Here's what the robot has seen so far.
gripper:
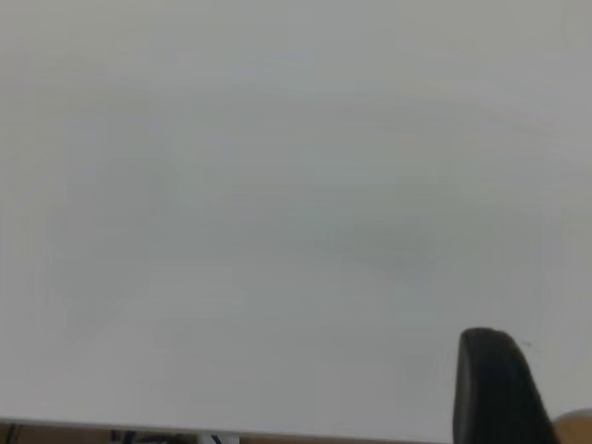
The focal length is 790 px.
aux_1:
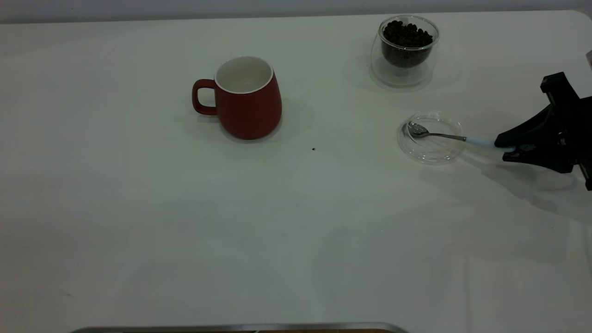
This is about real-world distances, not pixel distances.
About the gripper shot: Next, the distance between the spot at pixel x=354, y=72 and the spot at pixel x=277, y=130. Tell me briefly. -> Around 0.07 m.
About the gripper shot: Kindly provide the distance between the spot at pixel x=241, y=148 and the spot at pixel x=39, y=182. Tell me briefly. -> Just about 0.13 m.
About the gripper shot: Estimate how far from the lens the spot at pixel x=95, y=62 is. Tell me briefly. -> It's roughly 0.56 m from the lens.
